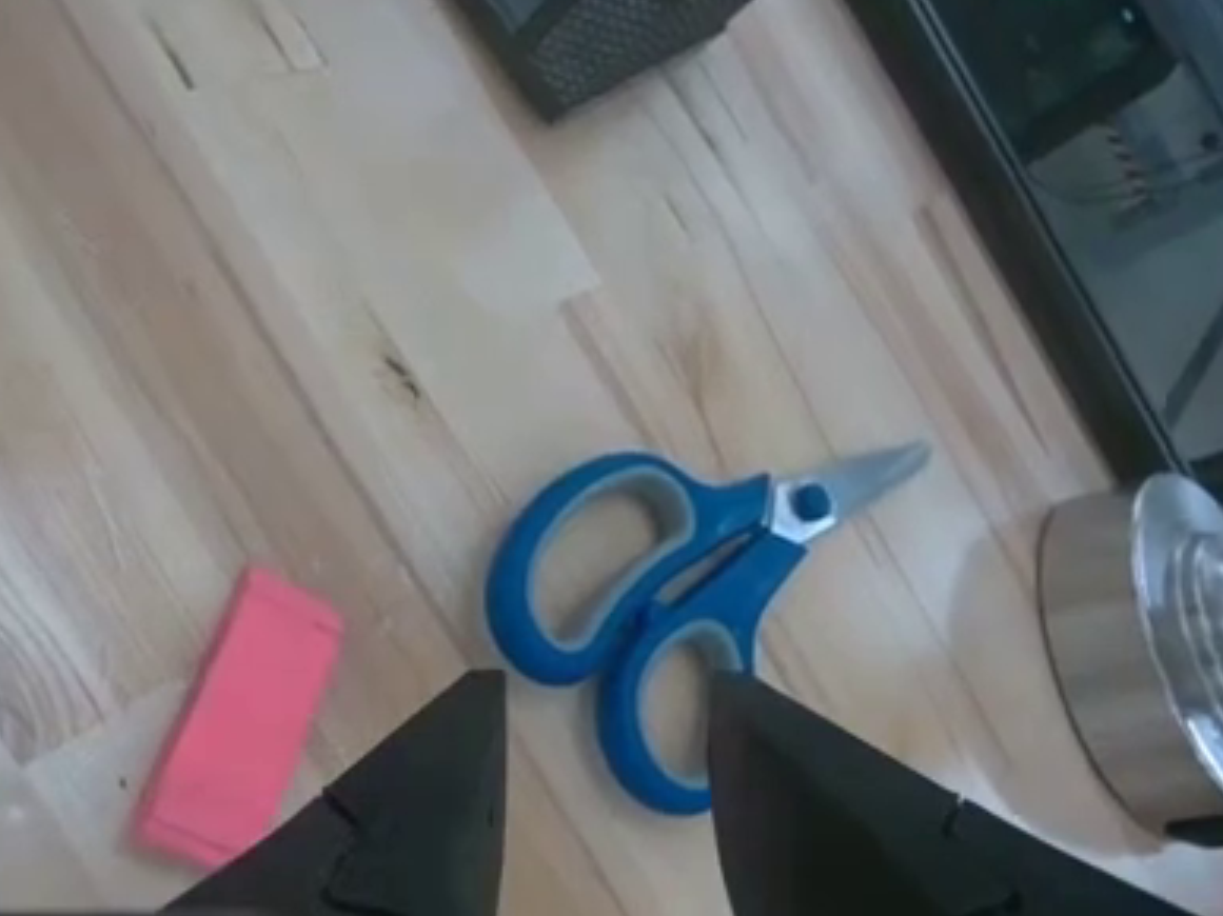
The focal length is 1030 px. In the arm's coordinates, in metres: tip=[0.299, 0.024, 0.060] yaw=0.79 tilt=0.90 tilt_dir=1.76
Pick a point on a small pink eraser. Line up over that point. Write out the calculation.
Small pink eraser: at (238, 740)
Where the gripper would land: (303, 769)
Gap right in the image ≈ -0.012 m
Gap up in the image ≈ 0.004 m
Image right, in the arm's axes = (cos(yaw), sin(yaw)) = (cos(0.79), sin(0.79)) = (0.704, 0.710)
Image up, in the arm's axes = (-sin(yaw), cos(yaw)) = (-0.710, 0.704)
Move = gap right × image right + gap up × image up = -0.012 × (0.704, 0.710) + 0.004 × (-0.710, 0.704) = (-0.011, -0.006) m
Target = tip + move = (0.299, 0.024) + (-0.011, -0.006) = (0.288, 0.018) m
Length of the move = √((-0.011)² + (-0.006)²) = 0.013 m
Lined up before moving (within 0.02 m)? 0.013 < 0.02, so yes
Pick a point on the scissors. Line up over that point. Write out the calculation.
Scissors: at (750, 522)
Where the gripper would land: (303, 769)
Gap right in the image ≈ 0.113 m
Gap up in the image ≈ 0.067 m
Image right, in the arm's axes = (cos(yaw), sin(yaw)) = (cos(0.79), sin(0.79)) = (0.704, 0.710)
Image up, in the arm's axes = (-sin(yaw), cos(yaw)) = (-0.710, 0.704)
Move = gap right × image right + gap up × image up = 0.113 × (0.704, 0.710) + 0.067 × (-0.710, 0.704) = (0.032, 0.127) m
Target = tip + move = (0.299, 0.024) + (0.032, 0.127) = (0.331, 0.151) m
Length of the move = √(0.032² + 0.127²) = 0.131 m
Lined up before moving (within 0.02 m)? 0.131 ≥ 0.02, so no
